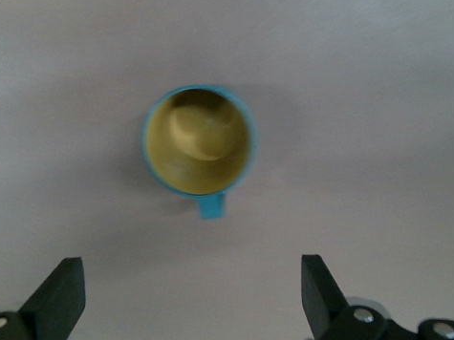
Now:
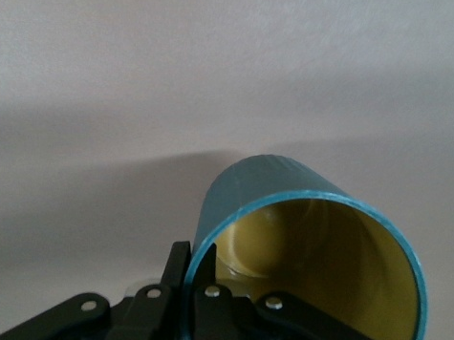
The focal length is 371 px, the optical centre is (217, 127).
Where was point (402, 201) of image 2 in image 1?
[391, 98]
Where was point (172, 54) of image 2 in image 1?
[181, 13]
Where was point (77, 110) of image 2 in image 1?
[123, 65]
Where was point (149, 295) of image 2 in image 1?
on the gripper
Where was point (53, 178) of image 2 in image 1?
[114, 117]
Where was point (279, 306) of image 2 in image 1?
on the gripper
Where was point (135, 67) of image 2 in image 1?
[156, 27]
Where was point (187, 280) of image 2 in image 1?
on the gripper
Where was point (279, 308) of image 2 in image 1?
on the gripper
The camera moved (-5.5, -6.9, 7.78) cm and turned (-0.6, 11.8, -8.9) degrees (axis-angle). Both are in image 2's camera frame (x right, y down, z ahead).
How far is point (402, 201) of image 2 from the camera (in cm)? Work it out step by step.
Match in image 1: (391, 98)
Lens distortion: small
Corrected for the turn = (391, 98) rotated by (0.6, -11.8, 8.9) degrees = (308, 116)
Disparity in x = 308 - 402 = -94 px
Pixels from centre = 308 - 217 = 91 px
Depth = (focal length * move right - pixels from centre * move ahead) / disparity = (371 * (-5.5) - 91 * 7.78) / (-94) = (-2040.5 - 707.98) / (-94) = -2748.48 / (-94) = 29.2 cm
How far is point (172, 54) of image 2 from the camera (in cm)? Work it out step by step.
Match in image 1: (181, 13)
Lens distortion: small
Corrected for the turn = (181, 13) rotated by (0.6, -11.8, 8.9) degrees = (121, -6)
Disparity in y = -6 - 54 = -60 px
Pixels from centre = -6 - 127 = -133 px
Depth = (focal length * move down - pixels from centre * move ahead) / disparity = (371 * (-6.9) - (-133) * 7.78) / (-60) = (-2559.9 - (-1034.74)) / (-60) = -1525.16 / (-60) = 25.4 cm
